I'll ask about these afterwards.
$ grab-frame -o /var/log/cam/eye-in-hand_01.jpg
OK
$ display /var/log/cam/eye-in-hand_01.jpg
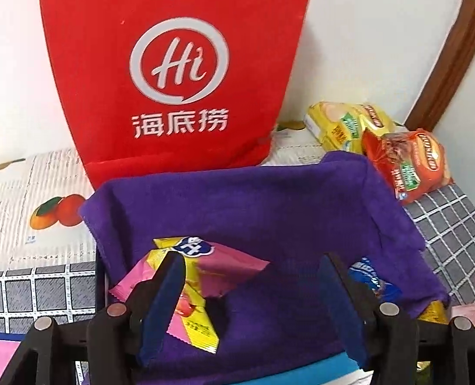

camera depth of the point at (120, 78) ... 200 millimeters
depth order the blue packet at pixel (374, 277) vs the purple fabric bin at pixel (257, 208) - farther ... the purple fabric bin
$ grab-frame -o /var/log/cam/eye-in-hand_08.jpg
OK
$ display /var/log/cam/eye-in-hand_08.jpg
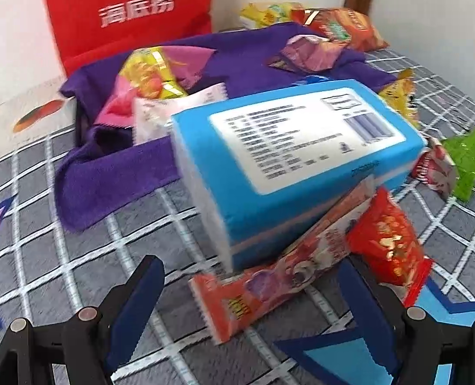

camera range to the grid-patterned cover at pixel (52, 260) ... 150 millimeters
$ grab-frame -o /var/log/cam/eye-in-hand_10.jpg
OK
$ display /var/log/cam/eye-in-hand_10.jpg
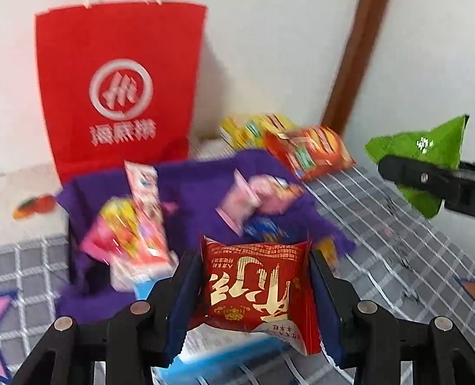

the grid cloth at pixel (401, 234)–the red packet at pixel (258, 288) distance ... 424 millimeters
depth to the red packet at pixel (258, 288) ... 101 millimeters
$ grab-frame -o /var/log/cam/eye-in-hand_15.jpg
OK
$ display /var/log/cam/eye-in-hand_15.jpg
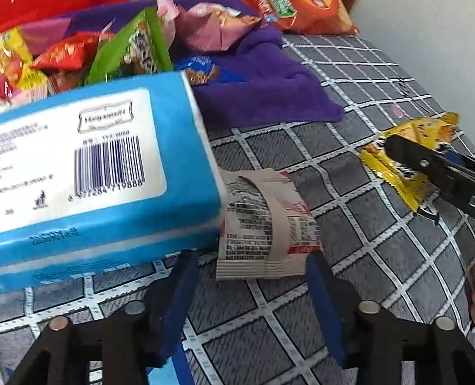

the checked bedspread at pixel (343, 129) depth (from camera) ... 221 millimeters
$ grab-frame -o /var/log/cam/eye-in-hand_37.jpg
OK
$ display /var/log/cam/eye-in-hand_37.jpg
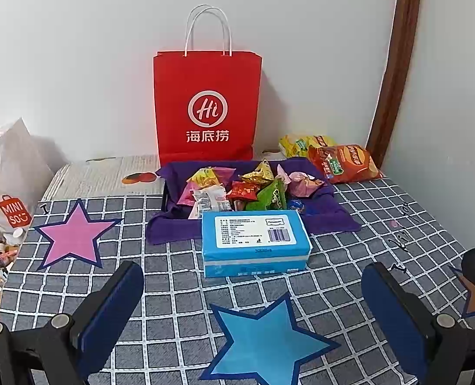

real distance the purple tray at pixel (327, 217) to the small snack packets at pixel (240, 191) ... 167 millimeters
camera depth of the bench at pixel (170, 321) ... 315 millimeters
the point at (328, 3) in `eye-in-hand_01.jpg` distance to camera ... 294 millimeters
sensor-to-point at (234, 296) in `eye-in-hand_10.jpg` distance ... 99 millimeters
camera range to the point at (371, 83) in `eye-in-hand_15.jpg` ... 285 millimeters
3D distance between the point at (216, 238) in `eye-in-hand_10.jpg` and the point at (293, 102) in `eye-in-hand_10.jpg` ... 462 millimeters
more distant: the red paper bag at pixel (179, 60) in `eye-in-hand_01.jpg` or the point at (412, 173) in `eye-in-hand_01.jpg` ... the point at (412, 173) in `eye-in-hand_01.jpg`
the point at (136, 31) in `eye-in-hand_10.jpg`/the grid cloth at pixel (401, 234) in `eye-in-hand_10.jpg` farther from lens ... the grid cloth at pixel (401, 234) in `eye-in-hand_10.jpg`
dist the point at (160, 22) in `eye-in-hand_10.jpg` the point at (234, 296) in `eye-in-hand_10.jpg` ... 328 millimeters
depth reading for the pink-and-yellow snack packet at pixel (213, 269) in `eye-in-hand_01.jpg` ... 192 millimeters
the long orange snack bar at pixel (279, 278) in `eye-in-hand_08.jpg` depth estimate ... 130 millimeters
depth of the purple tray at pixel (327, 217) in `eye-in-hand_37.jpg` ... 469 millimeters
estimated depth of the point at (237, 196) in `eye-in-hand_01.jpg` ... 300 millimeters
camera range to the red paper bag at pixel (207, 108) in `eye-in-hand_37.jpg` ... 554 millimeters
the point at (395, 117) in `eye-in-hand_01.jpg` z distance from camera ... 559 millimeters
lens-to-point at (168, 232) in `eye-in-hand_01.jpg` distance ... 270 millimeters
